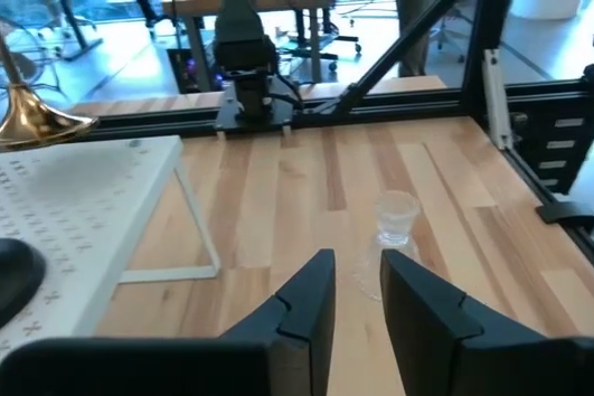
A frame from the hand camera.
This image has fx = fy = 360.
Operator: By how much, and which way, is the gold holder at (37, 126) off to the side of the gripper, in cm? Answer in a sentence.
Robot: To be in line with the gold holder at (37, 126), the fingertips should slide 22.2 cm left.
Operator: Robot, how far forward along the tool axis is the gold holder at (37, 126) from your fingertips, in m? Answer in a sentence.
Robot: The fingertips would draw level with the gold holder at (37, 126) after a forward move of 0.169 m.
